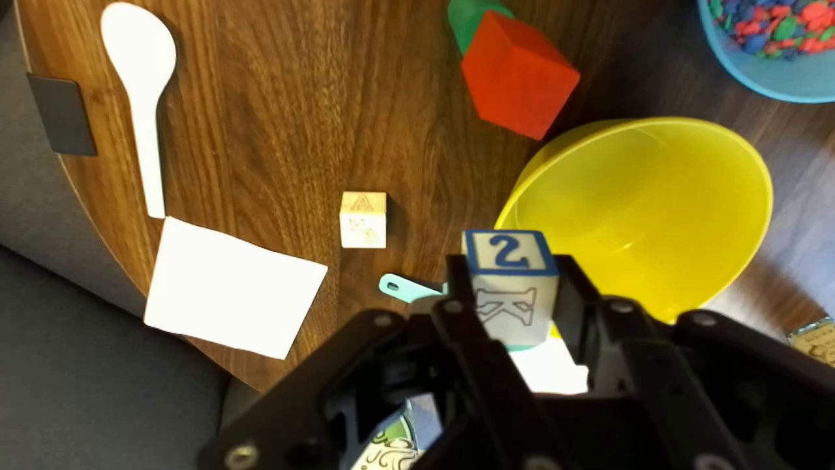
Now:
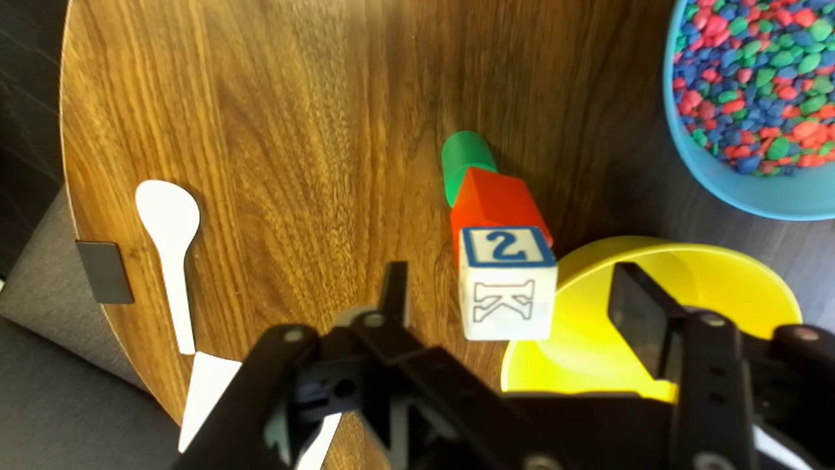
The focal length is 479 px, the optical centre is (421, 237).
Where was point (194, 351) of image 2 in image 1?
[164, 215]
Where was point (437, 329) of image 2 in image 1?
[421, 207]
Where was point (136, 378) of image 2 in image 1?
[77, 275]
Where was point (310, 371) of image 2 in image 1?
on the gripper
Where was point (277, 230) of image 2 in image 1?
[262, 82]
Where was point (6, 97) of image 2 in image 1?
out of view
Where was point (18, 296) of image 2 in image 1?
out of view
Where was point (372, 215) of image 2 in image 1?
[366, 75]
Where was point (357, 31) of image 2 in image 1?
out of view
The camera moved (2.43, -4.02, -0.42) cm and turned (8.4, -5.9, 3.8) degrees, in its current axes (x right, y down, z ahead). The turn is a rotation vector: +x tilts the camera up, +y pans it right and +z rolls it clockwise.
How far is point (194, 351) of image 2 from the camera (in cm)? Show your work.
Same point in image 1: (164, 215)
Lens distortion: small
With the camera's turn undone = (164, 215) rotated by (-8.4, 5.9, -3.8) degrees = (224, 300)
Disparity in y = 300 - 351 = -51 px
Pixels from centre = 300 - 237 = 63 px
Depth = (focal length * move down - pixels from centre * move ahead) / disparity = (479 * (-4.02) - 63 * (-0.42)) / (-51) = (-1925.58 - (-26.46)) / (-51) = -1899.12 / (-51) = 37.2 cm
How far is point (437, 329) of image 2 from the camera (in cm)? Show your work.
Same point in image 1: (421, 207)
Lens distortion: small
With the camera's turn undone = (421, 207) rotated by (-8.4, 5.9, -3.8) degrees = (471, 276)
Disparity in y = 276 - 329 = -53 px
Pixels from centre = 276 - 237 = 39 px
Depth = (focal length * move down - pixels from centre * move ahead) / disparity = (479 * (-4.02) - 39 * (-0.42)) / (-53) = (-1925.58 - (-16.38)) / (-53) = -1909.2 / (-53) = 36.0 cm
